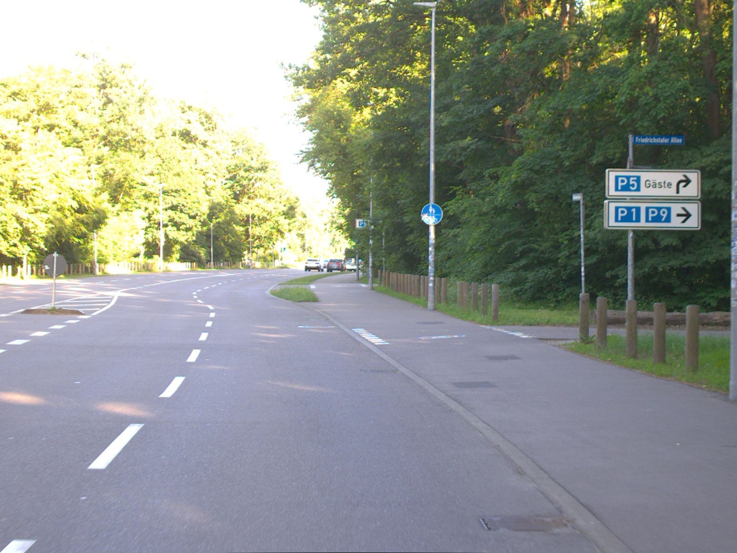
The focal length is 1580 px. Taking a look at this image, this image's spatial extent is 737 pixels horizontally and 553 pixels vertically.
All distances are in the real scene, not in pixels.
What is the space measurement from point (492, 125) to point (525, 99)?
405cm

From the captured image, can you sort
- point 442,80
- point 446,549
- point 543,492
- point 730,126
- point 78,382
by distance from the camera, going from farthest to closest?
point 442,80, point 730,126, point 78,382, point 543,492, point 446,549

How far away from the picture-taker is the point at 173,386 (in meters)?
19.2

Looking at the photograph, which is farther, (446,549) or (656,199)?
(656,199)

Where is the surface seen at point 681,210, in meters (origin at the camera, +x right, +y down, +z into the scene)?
(4.92, -1.03, 24.90)

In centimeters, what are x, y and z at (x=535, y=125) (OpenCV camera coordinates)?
(498, -447, 4700)

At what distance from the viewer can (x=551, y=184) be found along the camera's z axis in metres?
42.0

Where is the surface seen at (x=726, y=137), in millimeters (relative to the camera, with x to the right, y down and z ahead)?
(9528, -3695, 42194)

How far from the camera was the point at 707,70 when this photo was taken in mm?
43660

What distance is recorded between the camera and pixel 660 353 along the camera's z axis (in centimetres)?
2321

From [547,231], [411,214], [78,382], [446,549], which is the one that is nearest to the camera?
[446,549]

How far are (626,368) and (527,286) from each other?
73.1 feet

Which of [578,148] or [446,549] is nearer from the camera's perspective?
[446,549]

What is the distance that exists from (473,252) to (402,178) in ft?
21.8

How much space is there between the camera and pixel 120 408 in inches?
640

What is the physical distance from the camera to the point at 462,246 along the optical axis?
54.6 meters

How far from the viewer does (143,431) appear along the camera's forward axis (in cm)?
1421

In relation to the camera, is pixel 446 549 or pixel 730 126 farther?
pixel 730 126

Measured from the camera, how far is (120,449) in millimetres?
12821

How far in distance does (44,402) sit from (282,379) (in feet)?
15.2

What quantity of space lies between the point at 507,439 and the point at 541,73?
33.9 metres

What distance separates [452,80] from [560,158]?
1699cm

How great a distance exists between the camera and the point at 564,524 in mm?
9439
